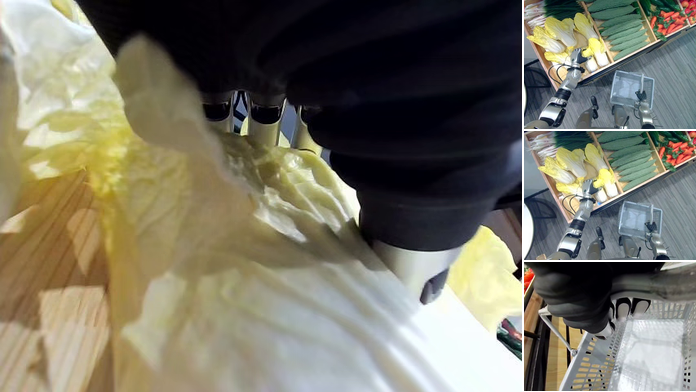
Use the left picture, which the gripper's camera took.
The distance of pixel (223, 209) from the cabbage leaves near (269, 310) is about 53 millimetres.
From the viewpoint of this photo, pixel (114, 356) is 113 millimetres away.
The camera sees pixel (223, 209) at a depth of 116 millimetres.
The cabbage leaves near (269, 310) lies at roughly 79 millimetres from the camera.
